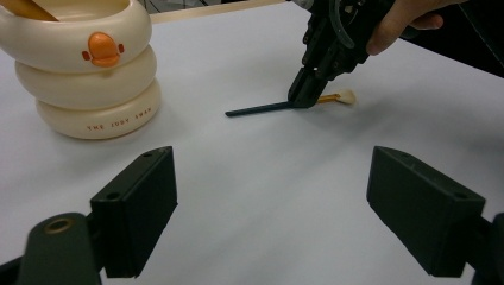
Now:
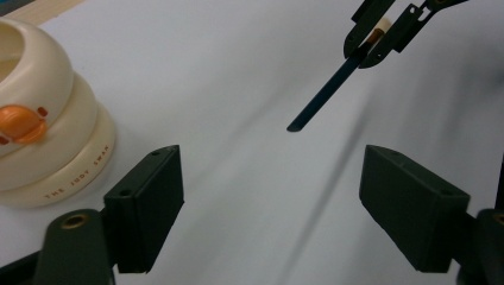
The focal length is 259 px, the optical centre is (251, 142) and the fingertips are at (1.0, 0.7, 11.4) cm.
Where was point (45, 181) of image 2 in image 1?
[92, 115]
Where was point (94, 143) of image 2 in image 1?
[141, 101]
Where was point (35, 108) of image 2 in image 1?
[117, 43]
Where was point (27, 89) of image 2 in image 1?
[117, 30]
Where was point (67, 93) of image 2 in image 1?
[140, 49]
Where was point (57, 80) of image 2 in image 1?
[139, 35]
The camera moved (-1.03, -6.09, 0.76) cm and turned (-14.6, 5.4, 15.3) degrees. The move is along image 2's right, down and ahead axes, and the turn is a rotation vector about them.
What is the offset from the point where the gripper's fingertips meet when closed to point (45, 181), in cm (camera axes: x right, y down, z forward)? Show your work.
Same point in image 1: (92, 115)
Lens distortion: small
Corrected for the turn = (92, 115) rotated by (14.6, -5.4, -15.3) degrees = (38, 94)
Disparity in y = 94 - 181 = -87 px
Pixels from centre = 94 - 142 = -48 px
Depth = (focal length · move down - pixels from centre · move ahead) / disparity = (259 · (-6.09) - (-48) · 0.76) / (-87) = (-1577.31 - (-36.48)) / (-87) = -1540.83 / (-87) = 17.7 cm
Right of the camera ≈ -14.3 cm
Down from the camera ≈ 2.7 cm
Offset = (right, down, depth) - fingertips = (-14.3, 2.7, 17.7) - (1.0, 0.7, 11.4) = (-15.3, 2.0, 6.3) cm
Is that point where the fingertips would close? no
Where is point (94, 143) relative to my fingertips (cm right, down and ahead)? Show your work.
Same point in image 1: (141, 101)
Lens distortion: small
Corrected for the turn = (141, 101) rotated by (14.6, -5.4, -15.3) degrees = (86, 65)
Disparity in y = 65 - 143 = -78 px
Pixels from centre = 65 - 142 = -77 px
Depth = (focal length · move down - pixels from centre · move ahead) / disparity = (259 · (-6.09) - (-77) · 0.76) / (-78) = (-1577.31 - (-58.52)) / (-78) = -1518.79 / (-78) = 19.5 cm
Right of the camera ≈ -12.0 cm
Down from the camera ≈ 0.0 cm
Offset = (right, down, depth) - fingertips = (-12.0, 0.0, 19.5) - (1.0, 0.7, 11.4) = (-13.0, -0.7, 8.1) cm
Is that point where the fingertips would close? no
